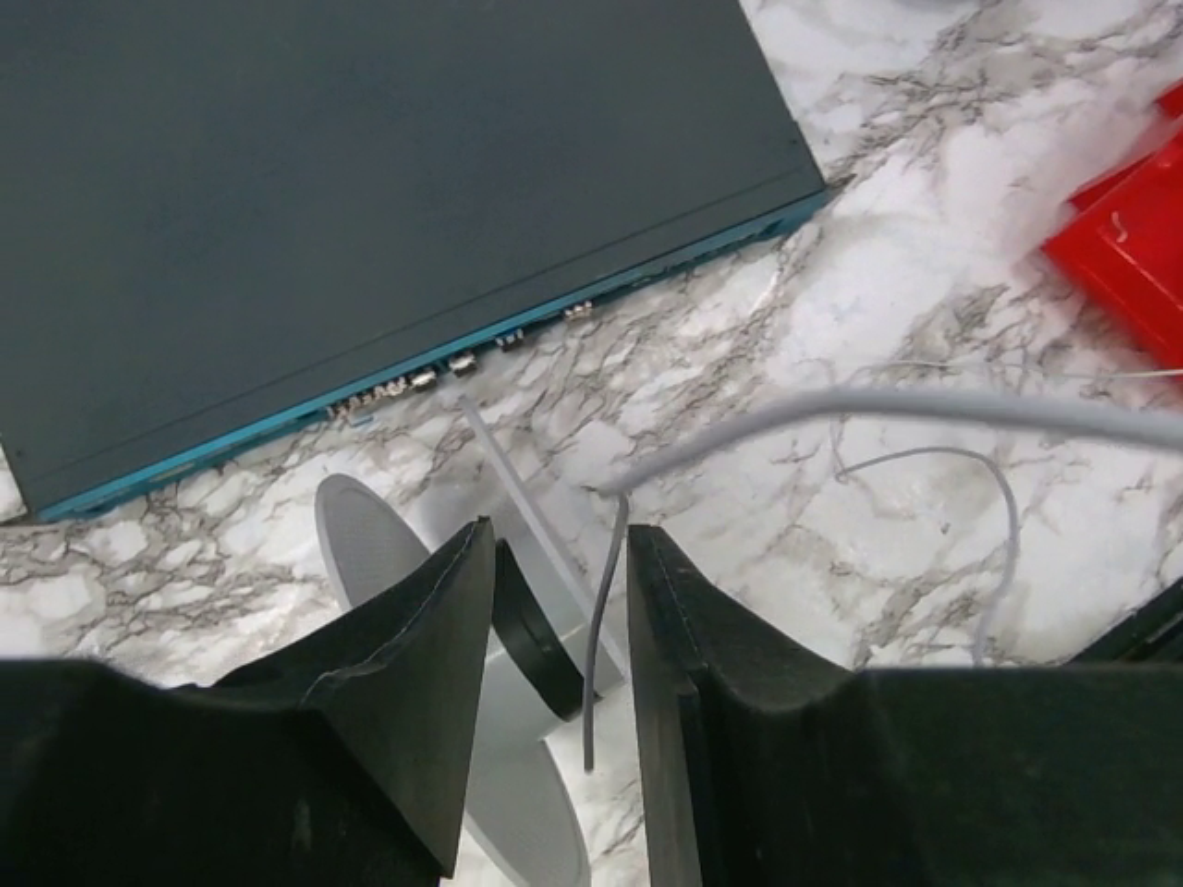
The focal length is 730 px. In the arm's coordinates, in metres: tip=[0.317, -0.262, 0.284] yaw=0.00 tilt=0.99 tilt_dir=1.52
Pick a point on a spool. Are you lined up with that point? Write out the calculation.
Spool: at (361, 536)
Going straight down, the gripper lands at: (548, 538)
Error right in the picture ~ -0.073 m
Error up in the picture ~ 0.001 m
Picture right, in the arm's axes = (cos(yaw), sin(yaw)) = (cos(0.00), sin(0.00)) = (1.000, 0.000)
Picture up, in the arm's axes = (-sin(yaw), cos(yaw)) = (0.000, 1.000)
Move = error right * picture right + error up * picture up = -0.073 * (1.000, 0.000) + 0.001 * (0.000, 1.000) = (-0.073, 0.001) m
Goal = tip + move = (0.317, -0.262) + (-0.073, 0.001) = (0.244, -0.261) m
Distance to move = sqrt((-0.073)**2 + 0.001**2) = 0.073 m
Lined up (within 0.02 m)? 0.073 >= 0.02, so no
